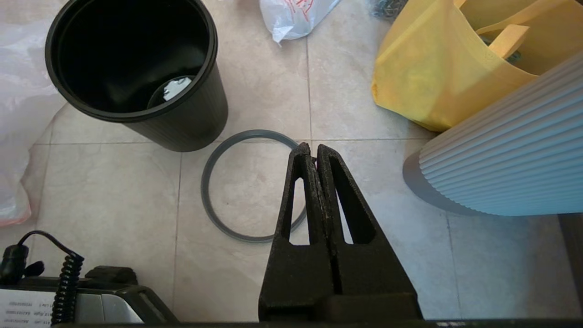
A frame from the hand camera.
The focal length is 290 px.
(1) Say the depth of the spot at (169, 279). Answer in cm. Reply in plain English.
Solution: 62 centimetres from the camera.
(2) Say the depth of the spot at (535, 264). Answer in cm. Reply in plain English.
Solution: 65 centimetres from the camera.
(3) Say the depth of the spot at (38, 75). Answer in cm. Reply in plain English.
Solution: 62 centimetres from the camera.
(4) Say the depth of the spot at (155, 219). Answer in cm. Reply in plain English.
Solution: 64 centimetres from the camera.
